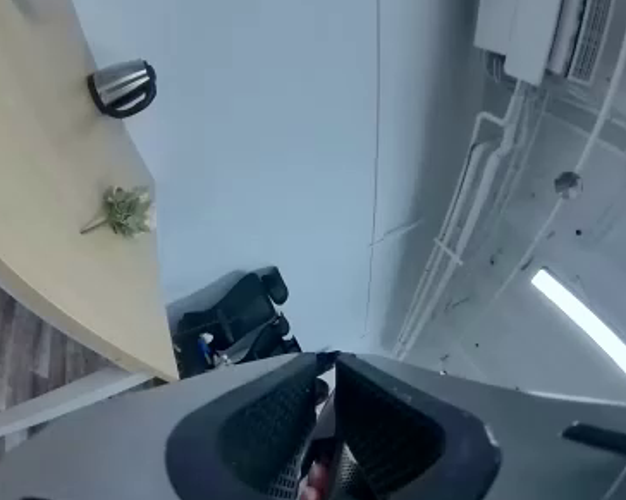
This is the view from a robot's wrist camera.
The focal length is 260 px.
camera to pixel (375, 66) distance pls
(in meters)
Around 1.25 metres
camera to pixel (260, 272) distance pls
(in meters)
Around 1.95 metres
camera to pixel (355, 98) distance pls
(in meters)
Around 1.34 metres
